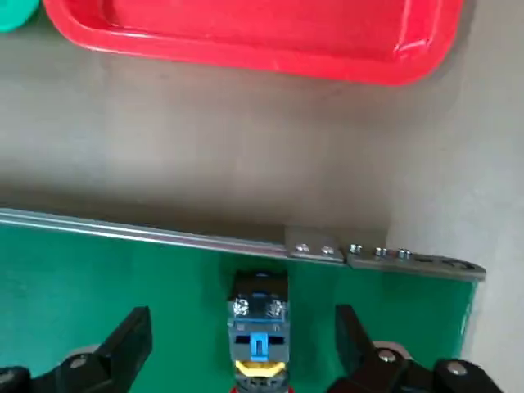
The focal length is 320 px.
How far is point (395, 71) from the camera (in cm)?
19.6
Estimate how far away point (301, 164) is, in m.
0.240
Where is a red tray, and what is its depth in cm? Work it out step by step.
Position in the image: (370, 41)
Endpoints: (74, 42), (451, 42)
Size in the image = 451 - 74 = 377 px
Real size ~ 23.8 cm
Distance from the camera = focal length * real size / size in the image = 320 * 23.8 / 377 = 20.2 cm
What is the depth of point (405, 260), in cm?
18.5
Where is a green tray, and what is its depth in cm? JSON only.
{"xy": [70, 284], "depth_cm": 19.2}
